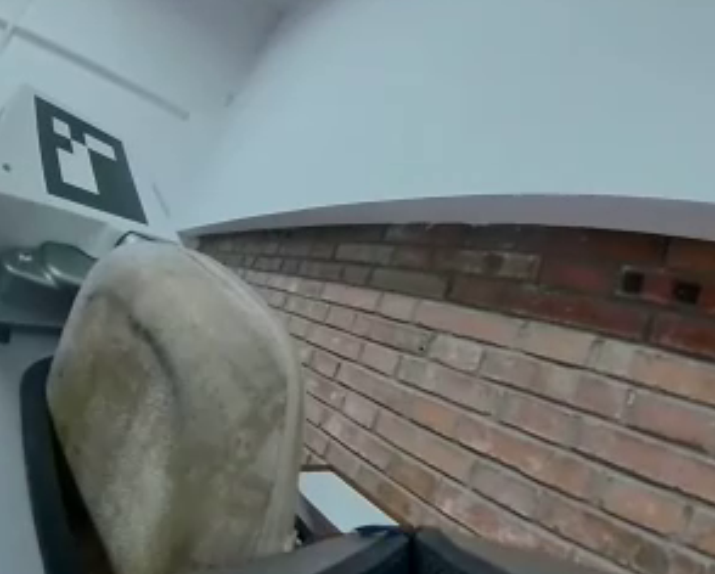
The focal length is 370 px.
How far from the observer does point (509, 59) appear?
1.941 feet

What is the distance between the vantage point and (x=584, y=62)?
467 mm

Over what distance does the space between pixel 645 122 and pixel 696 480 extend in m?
0.451

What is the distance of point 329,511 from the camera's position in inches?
17.05

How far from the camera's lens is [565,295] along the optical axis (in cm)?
51.0

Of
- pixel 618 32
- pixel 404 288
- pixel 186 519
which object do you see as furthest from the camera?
pixel 404 288

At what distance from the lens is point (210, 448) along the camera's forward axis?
7.0 cm

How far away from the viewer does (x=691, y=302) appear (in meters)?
0.365

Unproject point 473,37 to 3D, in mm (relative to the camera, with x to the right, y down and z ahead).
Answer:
(221, -536, 703)

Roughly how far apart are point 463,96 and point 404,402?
587 millimetres

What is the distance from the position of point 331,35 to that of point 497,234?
123.6cm

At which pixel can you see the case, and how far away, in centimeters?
(169, 407), 7.0 centimeters

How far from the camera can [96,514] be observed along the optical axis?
7.1 centimetres

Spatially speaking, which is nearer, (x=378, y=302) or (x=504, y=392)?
(x=504, y=392)

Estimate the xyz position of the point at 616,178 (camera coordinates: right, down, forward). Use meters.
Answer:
(0.303, -0.143, 0.378)

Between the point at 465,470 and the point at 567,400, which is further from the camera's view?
the point at 465,470

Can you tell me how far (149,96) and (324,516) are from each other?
248.3 centimetres

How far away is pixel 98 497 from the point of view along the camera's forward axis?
0.072 metres
